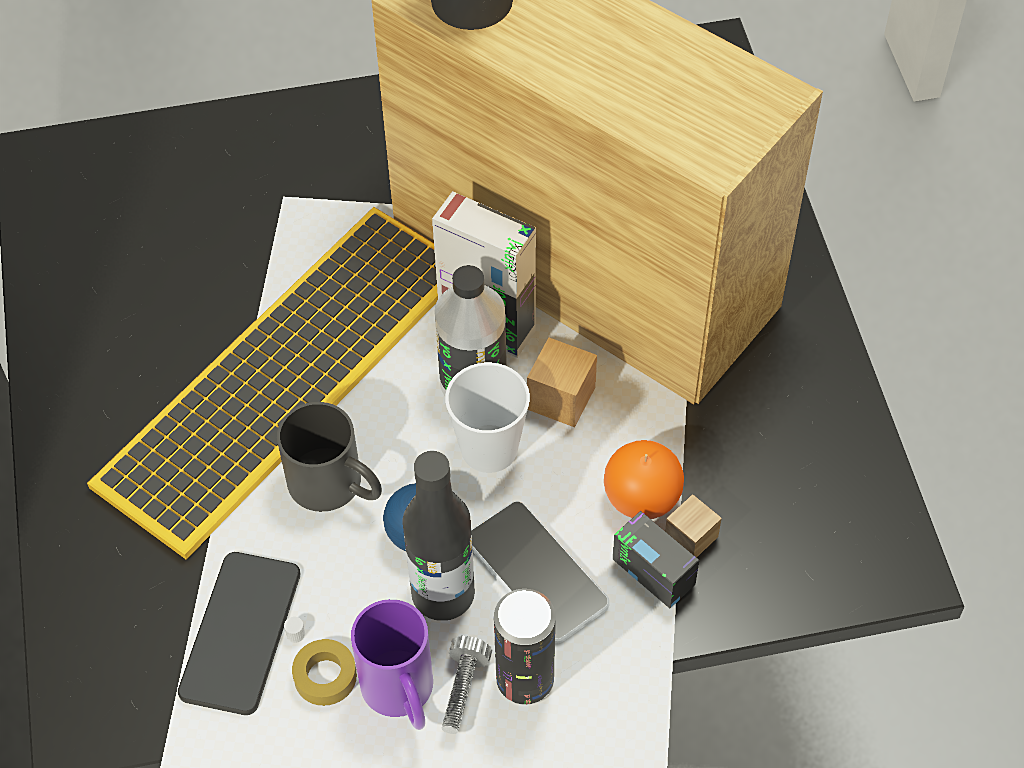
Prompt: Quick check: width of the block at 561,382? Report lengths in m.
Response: 0.07 meters.

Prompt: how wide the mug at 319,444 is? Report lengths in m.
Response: 0.07 meters.

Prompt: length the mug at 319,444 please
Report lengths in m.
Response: 0.11 meters.

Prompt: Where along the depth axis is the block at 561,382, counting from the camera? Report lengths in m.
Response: 1.77 meters.

